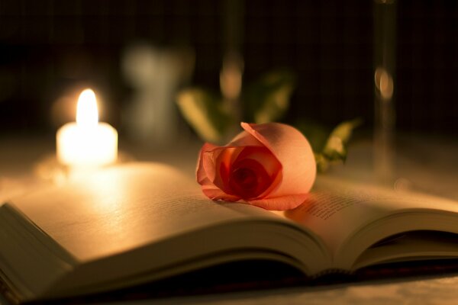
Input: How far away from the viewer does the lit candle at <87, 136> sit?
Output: 714 millimetres
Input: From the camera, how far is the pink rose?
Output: 511 millimetres
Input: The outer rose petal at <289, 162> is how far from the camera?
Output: 508 millimetres
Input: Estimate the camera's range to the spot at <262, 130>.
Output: 512 millimetres
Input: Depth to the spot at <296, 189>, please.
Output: 518 millimetres
